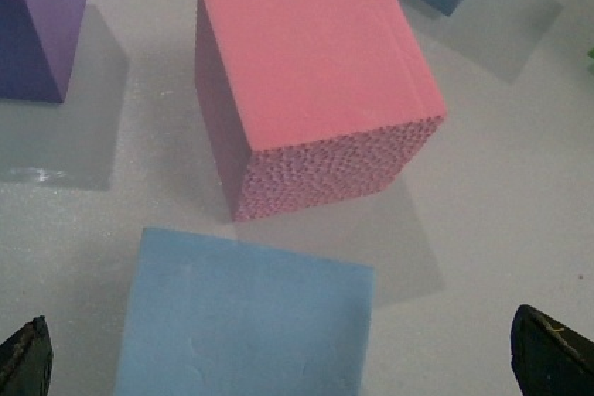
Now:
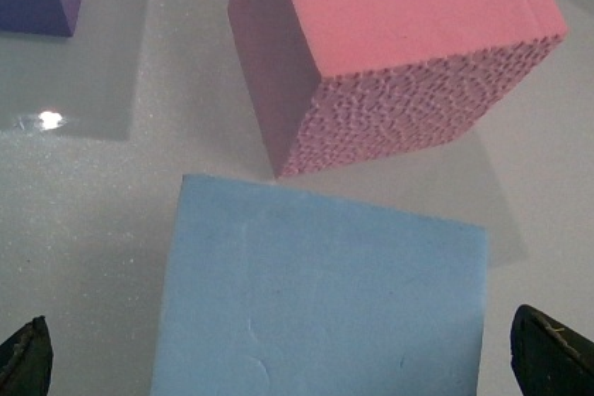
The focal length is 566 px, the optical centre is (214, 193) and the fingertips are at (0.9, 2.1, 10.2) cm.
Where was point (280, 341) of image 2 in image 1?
[213, 354]
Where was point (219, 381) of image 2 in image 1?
[166, 384]
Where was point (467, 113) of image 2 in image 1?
[385, 171]
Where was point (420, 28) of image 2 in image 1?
[331, 111]
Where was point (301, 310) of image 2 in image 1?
[229, 331]
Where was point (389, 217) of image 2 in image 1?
[297, 260]
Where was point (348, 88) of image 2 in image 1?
[275, 157]
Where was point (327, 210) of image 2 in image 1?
[252, 254]
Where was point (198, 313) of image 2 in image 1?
[150, 333]
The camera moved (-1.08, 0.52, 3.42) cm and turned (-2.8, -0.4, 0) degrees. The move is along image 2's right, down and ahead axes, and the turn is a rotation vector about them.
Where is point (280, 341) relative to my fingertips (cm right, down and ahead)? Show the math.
Same point in image 1: (213, 354)
Lens distortion: small
With the camera's turn undone = (213, 354) rotated by (2.8, 0.4, 0) degrees = (217, 324)
Shift in x = 217 - 280 = -63 px
Pixels from centre = 217 - 214 = 3 px
Depth = (focal length · move right - pixels from centre · move ahead) / shift = (566 · (-1.08) - 3 · 3.42) / (-63) = (-611.28 - 10.26) / (-63) = -621.54 / (-63) = 9.9 cm
Right of the camera = (x - centre x) · depth / focal length = (280 - 214) · 9.9 / 566 = 1.2 cm
Down from the camera = (y - centre y) · depth / focal length = (341 - 193) · 9.9 / 566 = 2.6 cm
Offset = (right, down, depth) - fingertips = (1.2, 2.6, 9.9) - (0.9, 2.1, 10.2) = (0.3, 0.5, -0.3) cm
Between the fingers? yes
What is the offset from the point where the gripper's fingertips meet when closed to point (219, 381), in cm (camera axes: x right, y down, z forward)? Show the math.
Same point in image 1: (166, 384)
Lens distortion: small
With the camera's turn undone = (166, 384) rotated by (2.8, 0.4, 0) degrees = (171, 354)
Shift in x = 171 - 219 = -48 px
Pixels from centre = 171 - 214 = -43 px
Depth = (focal length · move right - pixels from centre · move ahead) / shift = (566 · (-1.08) - (-43) · 3.42) / (-48) = (-611.28 - (-147.06)) / (-48) = -464.22 / (-48) = 9.7 cm
Right of the camera = (x - centre x) · depth / focal length = (219 - 214) · 9.7 / 566 = 0.1 cm
Down from the camera = (y - centre y) · depth / focal length = (381 - 193) · 9.7 / 566 = 3.2 cm
Offset = (right, down, depth) - fingertips = (0.1, 3.2, 9.7) - (0.9, 2.1, 10.2) = (-0.8, 1.1, -0.5) cm
Between the fingers? yes
